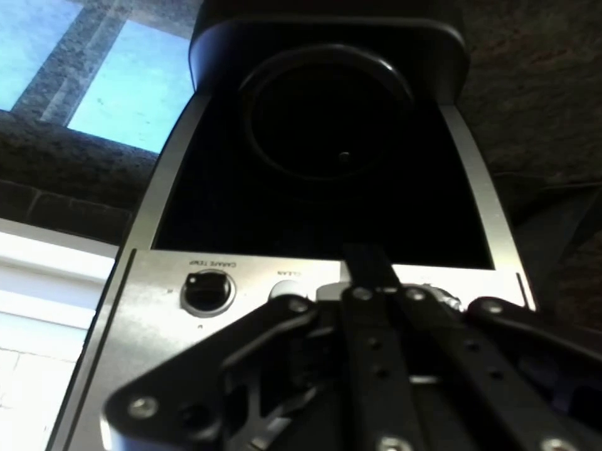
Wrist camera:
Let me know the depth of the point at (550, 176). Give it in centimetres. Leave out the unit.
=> 45.1
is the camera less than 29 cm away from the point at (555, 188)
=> no
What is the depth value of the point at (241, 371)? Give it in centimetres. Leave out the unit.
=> 9.7
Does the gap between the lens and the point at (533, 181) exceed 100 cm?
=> no
